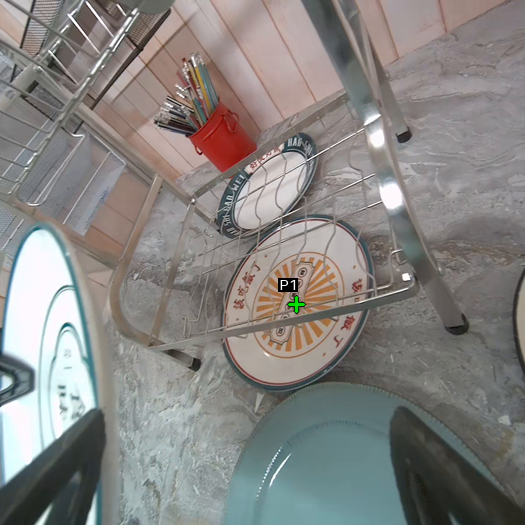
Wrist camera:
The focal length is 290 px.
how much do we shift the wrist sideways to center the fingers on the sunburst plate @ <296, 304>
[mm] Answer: right by 61
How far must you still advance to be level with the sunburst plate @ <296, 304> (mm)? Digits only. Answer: 218
